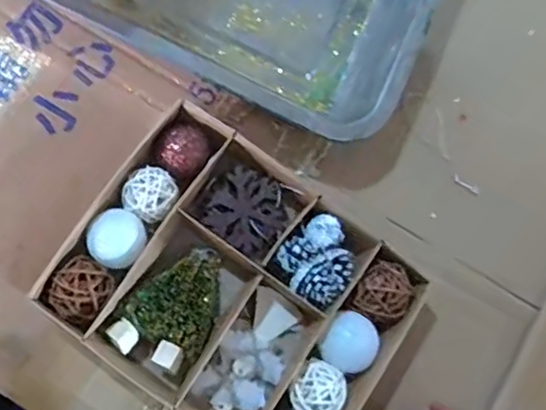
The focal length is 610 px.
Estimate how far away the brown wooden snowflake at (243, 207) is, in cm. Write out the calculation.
Opposite edges: (212, 181), (282, 232)
Real size ≈ 6.0 cm
Apparent size = √((282 − 212)² + (232 − 181)²) = 87 px
Depth = focal length × real size / apparent size = 610 × 6.0 / 87 = 42.1 cm
